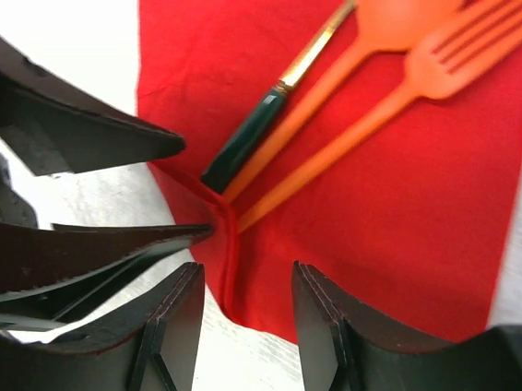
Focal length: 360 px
(1) Suppose the orange plastic utensil at column 484, row 32 is rotated so it points at the gold shaft at column 290, row 78. Does it then point left or right in the camera's view?
Solution: left
(2) Which of the gold shaft at column 290, row 78 or the orange plastic utensil at column 484, row 32 would a right-to-left scan of the image pass over second?
Solution: the gold shaft
